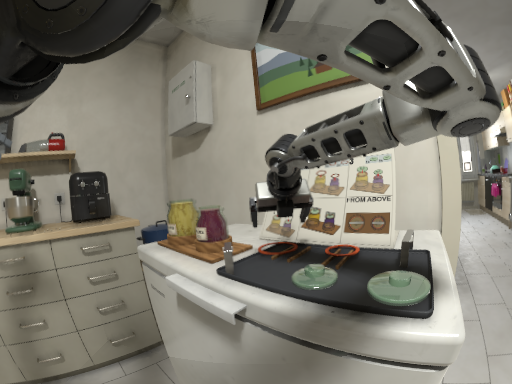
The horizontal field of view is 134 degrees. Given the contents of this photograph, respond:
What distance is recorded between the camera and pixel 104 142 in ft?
4.669

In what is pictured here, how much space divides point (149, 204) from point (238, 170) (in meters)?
0.965

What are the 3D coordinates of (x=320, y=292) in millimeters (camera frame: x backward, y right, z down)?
(-309, 101, 157)

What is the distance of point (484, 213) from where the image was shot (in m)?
3.032

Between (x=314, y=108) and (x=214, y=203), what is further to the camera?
(x=214, y=203)

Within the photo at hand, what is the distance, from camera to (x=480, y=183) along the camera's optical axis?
3337mm

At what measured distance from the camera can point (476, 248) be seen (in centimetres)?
174.7

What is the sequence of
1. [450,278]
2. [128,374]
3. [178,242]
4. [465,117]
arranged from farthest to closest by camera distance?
[128,374] → [178,242] → [450,278] → [465,117]

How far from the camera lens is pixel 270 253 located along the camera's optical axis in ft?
1.666

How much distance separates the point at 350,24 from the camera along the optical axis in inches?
2.92

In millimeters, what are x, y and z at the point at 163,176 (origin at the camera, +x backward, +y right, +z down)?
(-1833, -823, -138)

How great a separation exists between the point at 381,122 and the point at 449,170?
2.070 feet

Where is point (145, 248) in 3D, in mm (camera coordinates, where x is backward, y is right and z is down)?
(-669, -378, 193)

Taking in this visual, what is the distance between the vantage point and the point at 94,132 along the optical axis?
1354 mm

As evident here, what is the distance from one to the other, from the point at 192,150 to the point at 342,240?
4.268ft

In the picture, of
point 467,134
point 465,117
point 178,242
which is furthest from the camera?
point 178,242

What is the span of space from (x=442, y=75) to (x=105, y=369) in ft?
5.671

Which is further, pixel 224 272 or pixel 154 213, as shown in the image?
pixel 154 213

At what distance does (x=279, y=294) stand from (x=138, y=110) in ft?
6.254

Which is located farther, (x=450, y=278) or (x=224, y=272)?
(x=224, y=272)

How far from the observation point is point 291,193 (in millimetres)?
410

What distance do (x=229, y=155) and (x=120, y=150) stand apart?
98.4 centimetres

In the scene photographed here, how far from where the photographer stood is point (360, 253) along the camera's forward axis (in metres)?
0.452
